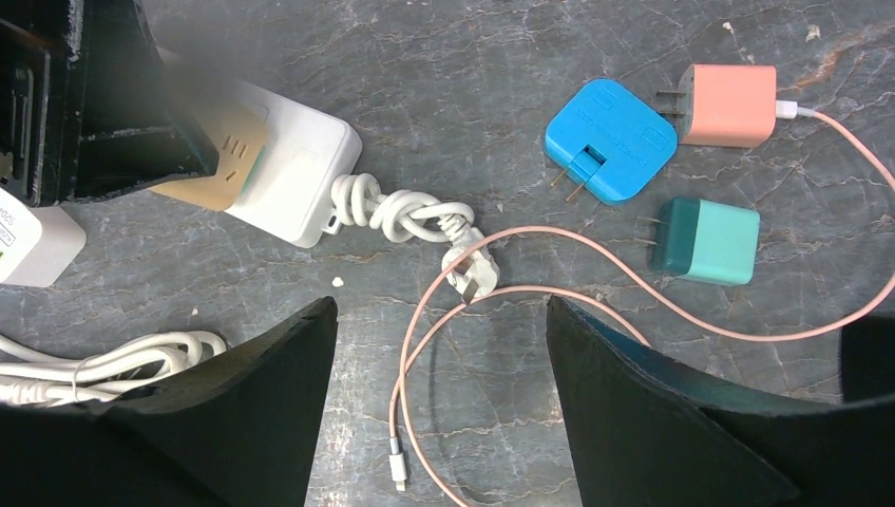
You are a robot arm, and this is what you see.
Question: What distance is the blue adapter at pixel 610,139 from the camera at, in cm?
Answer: The depth is 26.0 cm.

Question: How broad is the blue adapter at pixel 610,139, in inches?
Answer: About 2.5 in, judging by the image.

